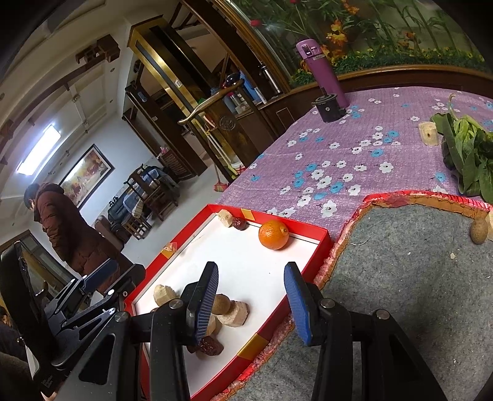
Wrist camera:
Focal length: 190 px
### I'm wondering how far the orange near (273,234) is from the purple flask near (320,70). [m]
Just about 0.481 m.

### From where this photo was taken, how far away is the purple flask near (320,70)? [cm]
I'd estimate 37.1 cm.

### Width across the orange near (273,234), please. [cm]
Roughly 3.6 cm.

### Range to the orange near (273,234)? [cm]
It's roughly 21.1 cm from the lens.

